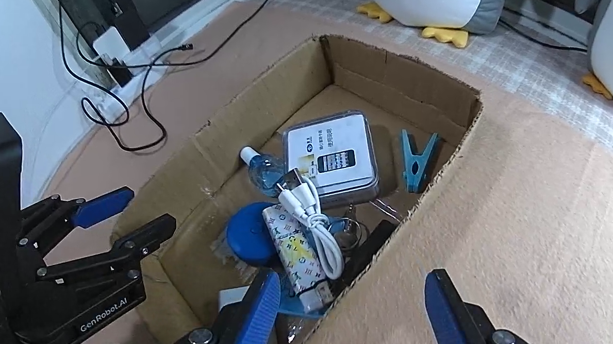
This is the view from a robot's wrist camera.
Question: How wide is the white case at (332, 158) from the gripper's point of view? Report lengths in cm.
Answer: 6.6 cm

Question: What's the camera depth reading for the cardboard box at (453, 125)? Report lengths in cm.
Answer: 24.5 cm

